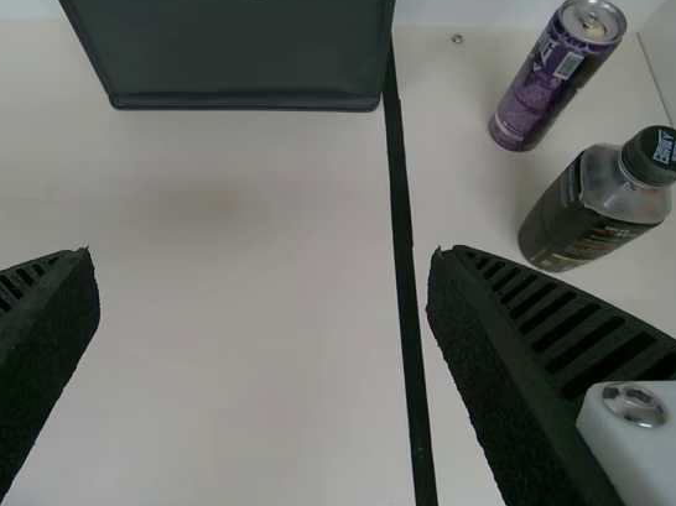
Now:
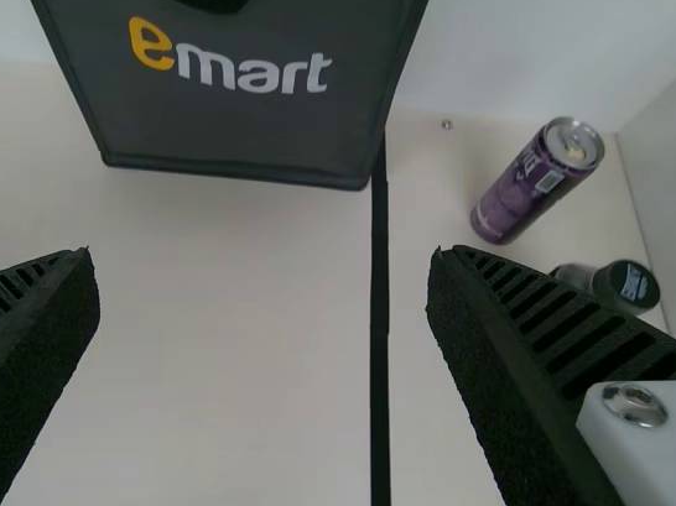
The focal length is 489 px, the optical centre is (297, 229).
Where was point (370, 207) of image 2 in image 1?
[384, 128]
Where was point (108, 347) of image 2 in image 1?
[132, 279]
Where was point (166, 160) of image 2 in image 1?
[173, 95]
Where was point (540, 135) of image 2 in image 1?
[555, 18]
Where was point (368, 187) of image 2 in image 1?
[380, 106]
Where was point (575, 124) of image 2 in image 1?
[591, 1]
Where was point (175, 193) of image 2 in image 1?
[185, 129]
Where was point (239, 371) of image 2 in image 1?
[264, 292]
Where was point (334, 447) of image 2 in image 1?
[366, 358]
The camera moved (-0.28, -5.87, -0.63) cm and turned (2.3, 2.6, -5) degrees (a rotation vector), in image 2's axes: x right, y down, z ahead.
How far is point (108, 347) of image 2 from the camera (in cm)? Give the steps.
Match in image 1: (132, 279)
Lens distortion: small
Corrected for the turn = (132, 279) rotated by (-2.3, -2.6, 5) degrees = (101, 284)
Shift in y = 284 - 347 = -63 px
Pixels from centre = 284 - 229 = 55 px
Depth = (focal length × move down - pixels from centre × move ahead) / shift = (489 × (-5.87) - 55 × (-0.63)) / (-63) = (-2870.43 - (-34.65)) / (-63) = -2835.78 / (-63) = 45.0 cm
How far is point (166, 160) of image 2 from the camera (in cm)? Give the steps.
Match in image 1: (173, 95)
Lens distortion: small
Corrected for the turn = (173, 95) rotated by (-2.3, -2.6, 5) degrees = (162, 103)
Shift in y = 103 - 160 = -57 px
Pixels from centre = 103 - 229 = -126 px
Depth = (focal length × move down - pixels from centre × move ahead) / shift = (489 × (-5.87) - (-126) × (-0.63)) / (-57) = (-2870.43 - 79.38) / (-57) = -2949.81 / (-57) = 51.8 cm
